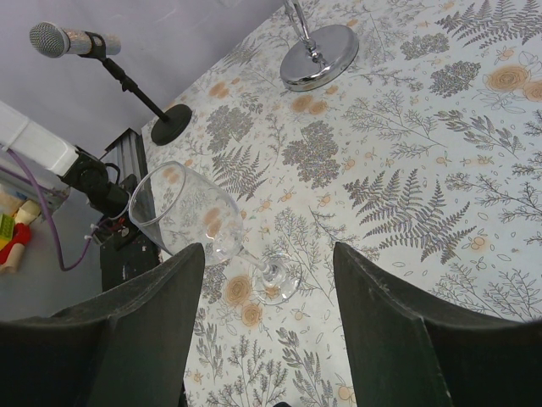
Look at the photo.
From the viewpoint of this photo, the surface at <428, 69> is 45.3 centimetres away.
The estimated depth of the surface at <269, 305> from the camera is 39.3 centimetres.
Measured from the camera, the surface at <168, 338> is 9.8 centimetres away.
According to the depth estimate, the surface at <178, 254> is 12.5 centimetres from the camera.
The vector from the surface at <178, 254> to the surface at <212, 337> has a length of 32.5 centimetres.
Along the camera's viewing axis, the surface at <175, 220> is 26.1 centimetres out.
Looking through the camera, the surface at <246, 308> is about 40.8 centimetres away.
